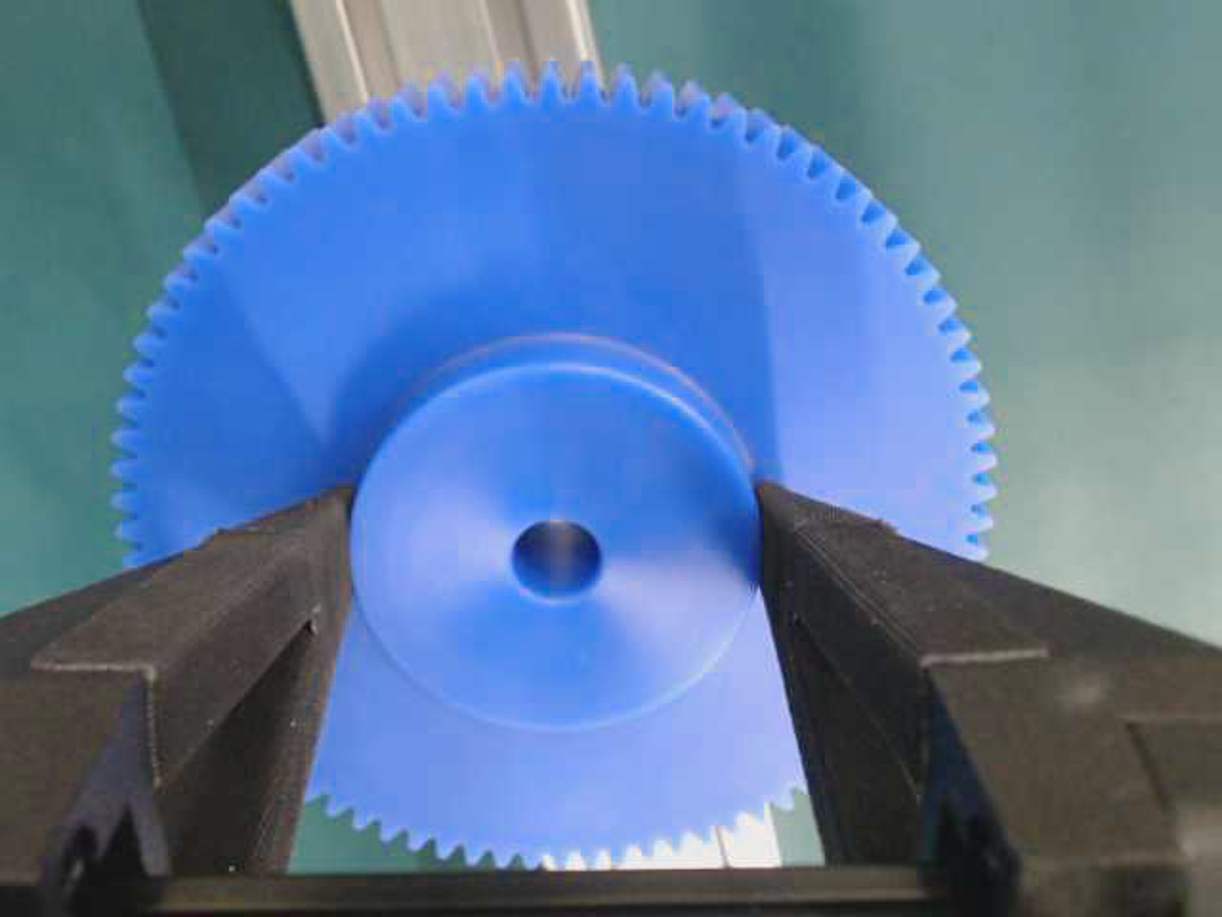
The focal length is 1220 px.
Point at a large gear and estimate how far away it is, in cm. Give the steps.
Pixel: (558, 314)
Endpoints: (351, 620), (877, 204)
Span in the image = sqrt((877 - 351)^2 + (620 - 204)^2) = 671 px
Real span ≈ 9.0 cm
Distance = focal length * real span / span in the image = 1220 * 9.0 / 671 = 16.4 cm
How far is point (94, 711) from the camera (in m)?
0.092
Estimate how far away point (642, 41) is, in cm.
27.2
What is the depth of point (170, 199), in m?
0.293
